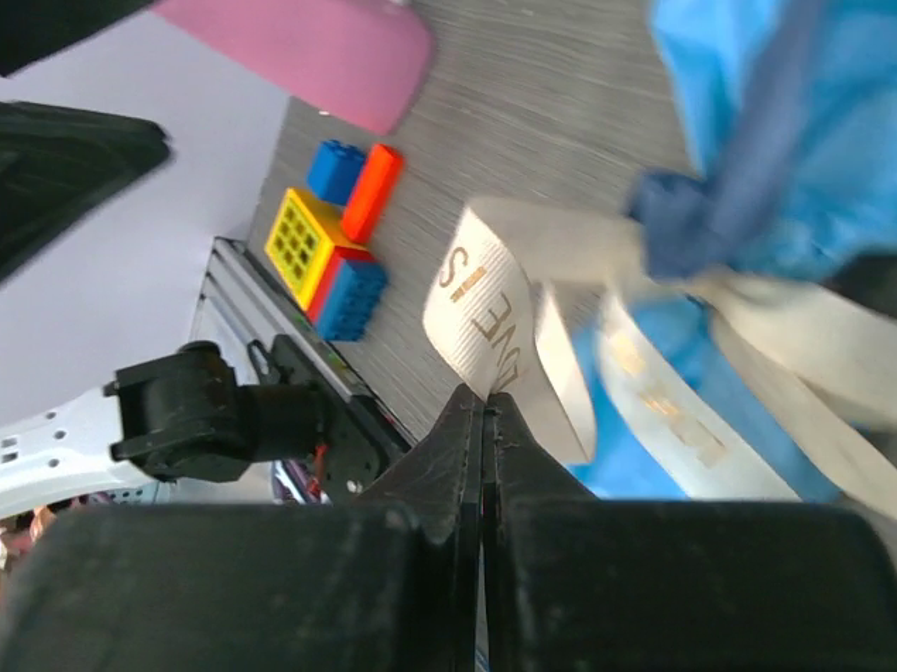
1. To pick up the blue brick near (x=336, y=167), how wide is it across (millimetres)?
39mm
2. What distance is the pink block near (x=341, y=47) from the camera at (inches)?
16.3in
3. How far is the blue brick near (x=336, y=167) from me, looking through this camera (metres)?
0.476m
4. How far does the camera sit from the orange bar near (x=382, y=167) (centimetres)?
46.3cm
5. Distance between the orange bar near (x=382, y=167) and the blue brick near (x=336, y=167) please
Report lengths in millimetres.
40mm
